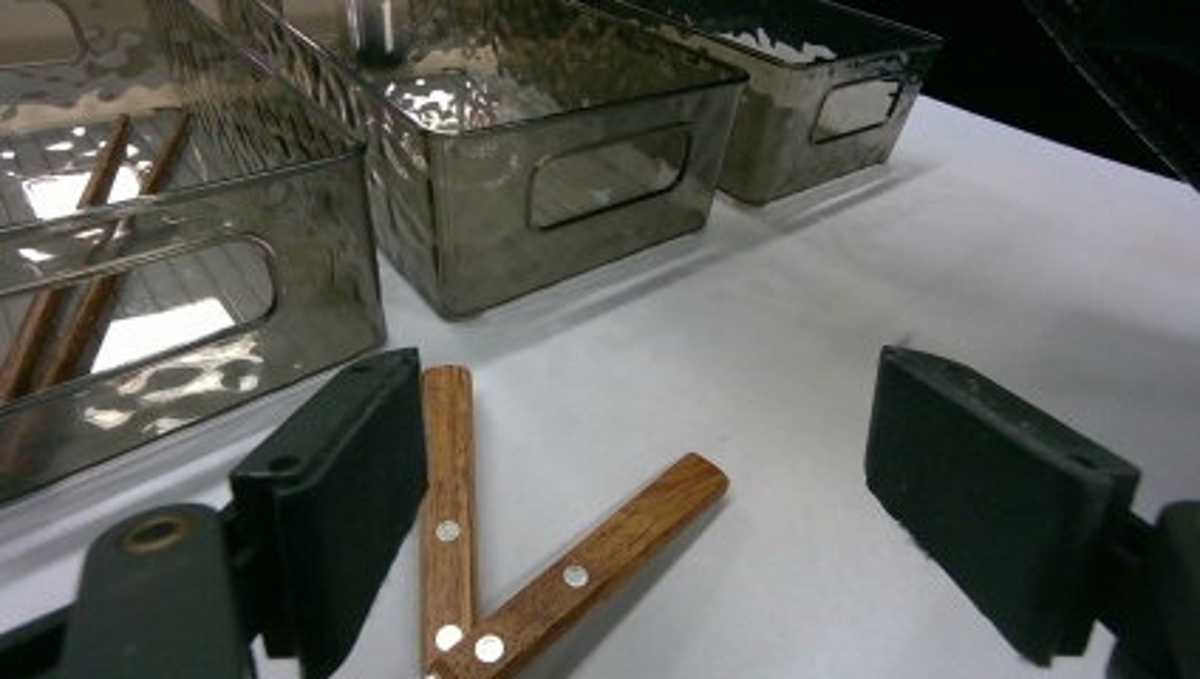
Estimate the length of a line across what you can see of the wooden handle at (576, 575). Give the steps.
True size ≈ 1.3 cm
Edges: (563, 559), (597, 600)
Size in the image = sqrt((597 - 563)^2 + (600 - 559)^2) = 53 px
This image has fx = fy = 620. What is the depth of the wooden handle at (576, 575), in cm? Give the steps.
Depth = focal length * true size / size in the image = 620 * 1.3 / 53 = 15.2 cm
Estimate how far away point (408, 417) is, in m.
0.089
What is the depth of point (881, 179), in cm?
38.5
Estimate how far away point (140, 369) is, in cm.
16.4
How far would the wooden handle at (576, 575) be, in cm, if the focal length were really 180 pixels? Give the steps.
Depth = focal length * true size / size in the image = 180 * 1.3 / 53 = 4.4 cm
